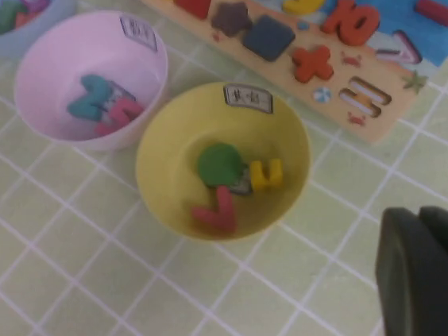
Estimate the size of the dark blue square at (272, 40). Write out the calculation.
Real span ≈ 3.5 cm
Edges: (253, 25), (284, 50)
Apparent span = √((284 − 253)² + (50 − 25)²) = 40 px
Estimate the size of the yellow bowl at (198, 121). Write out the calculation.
Real span ≈ 11.9 cm
Edges: (141, 143), (305, 185)
Apparent span = √((305 − 141)² + (185 − 143)²) = 169 px
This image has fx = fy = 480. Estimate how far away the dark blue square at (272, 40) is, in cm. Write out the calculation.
Depth = focal length × real span ÷ apparent span = 480 × 3.5 ÷ 40 = 42.0 cm
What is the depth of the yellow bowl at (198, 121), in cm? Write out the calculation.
Depth = focal length × real span ÷ apparent span = 480 × 11.9 ÷ 169 = 33.8 cm
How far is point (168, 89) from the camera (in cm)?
40.4
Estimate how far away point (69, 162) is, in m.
0.390
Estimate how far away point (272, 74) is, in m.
0.392
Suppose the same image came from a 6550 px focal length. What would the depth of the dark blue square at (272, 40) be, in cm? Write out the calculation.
Depth = focal length × real span ÷ apparent span = 6550 × 3.5 ÷ 40 = 573.1 cm
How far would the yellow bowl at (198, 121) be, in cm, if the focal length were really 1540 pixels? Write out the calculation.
Depth = focal length × real span ÷ apparent span = 1540 × 11.9 ÷ 169 = 108.4 cm
